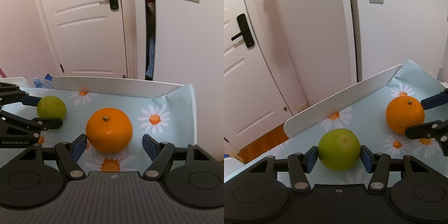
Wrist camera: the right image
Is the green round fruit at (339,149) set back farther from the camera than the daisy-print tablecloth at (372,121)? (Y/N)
N.
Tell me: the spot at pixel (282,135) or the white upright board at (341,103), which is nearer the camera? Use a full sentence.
The spot at pixel (282,135) and the white upright board at (341,103) differ in depth, and the closer of them is the white upright board at (341,103).
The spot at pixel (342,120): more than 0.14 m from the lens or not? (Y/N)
Y.
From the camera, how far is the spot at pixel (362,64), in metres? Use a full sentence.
From where the picture was taken, the spot at pixel (362,64) is about 0.289 m away.
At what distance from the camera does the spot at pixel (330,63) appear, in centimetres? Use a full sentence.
In this image, the depth of the spot at pixel (330,63) is roughly 35.6 cm.
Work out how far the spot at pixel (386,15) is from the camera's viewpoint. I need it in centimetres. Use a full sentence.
The estimated depth of the spot at pixel (386,15) from the camera is 22.8 cm.
